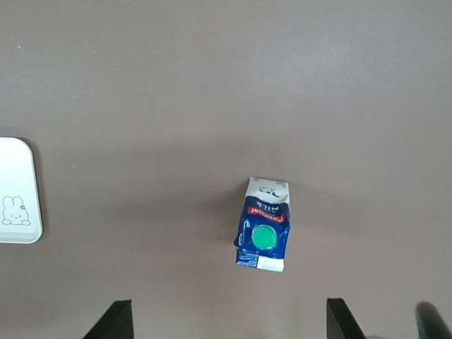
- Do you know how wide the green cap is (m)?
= 0.035
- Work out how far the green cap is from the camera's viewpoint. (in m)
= 0.456
